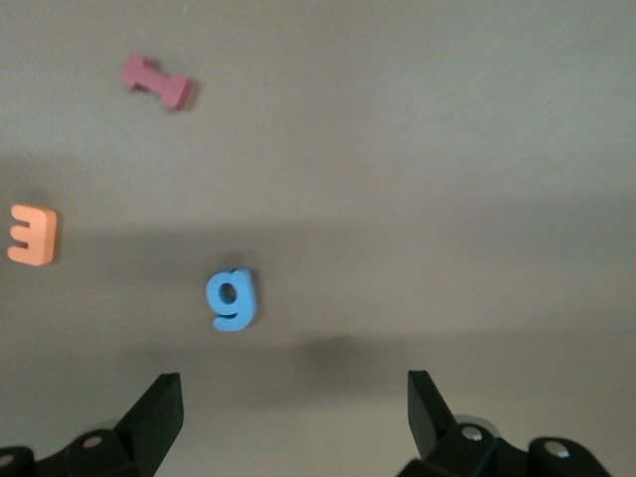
Prompt: Depth of pixel column 549, row 130 from the viewer?
Response: 0.187 m

Prompt: Depth of pixel column 586, row 250 from the viewer?
Response: 0.195 m

Prompt: Depth of pixel column 398, row 42 from the viewer?
Response: 0.186 m

Prompt: Depth of pixel column 197, row 90 from the viewer?
Response: 0.197 m

Prompt: Depth of pixel column 104, row 19 from the viewer?
Response: 0.195 m

Prompt: Depth of pixel column 312, row 144 from the viewer?
Response: 0.197 m

Prompt: Would pixel column 441, row 458 be more than 0.043 m from the camera in this shot?
Response: yes

Prompt: Let me check the distance from pixel column 549, row 130 to pixel column 441, row 458.
Response: 0.165 m

